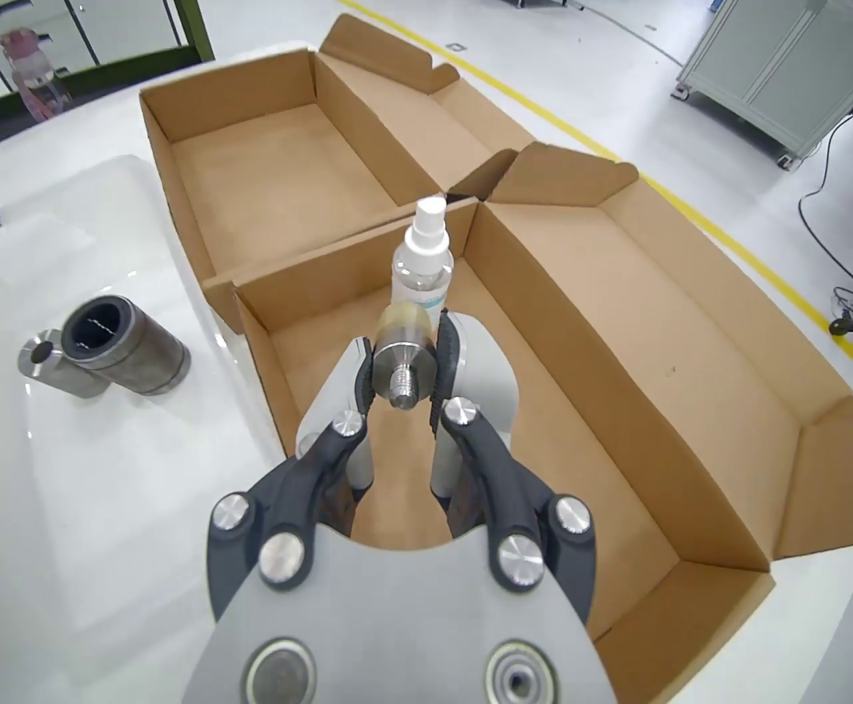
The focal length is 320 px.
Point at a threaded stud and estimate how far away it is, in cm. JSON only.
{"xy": [400, 361], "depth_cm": 11.5}
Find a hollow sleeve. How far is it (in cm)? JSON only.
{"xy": [124, 347], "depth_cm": 19.8}
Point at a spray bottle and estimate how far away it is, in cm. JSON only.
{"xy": [421, 262], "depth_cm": 18.6}
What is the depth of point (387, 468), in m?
0.234
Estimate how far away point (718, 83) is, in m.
1.704
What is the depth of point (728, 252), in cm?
126.8
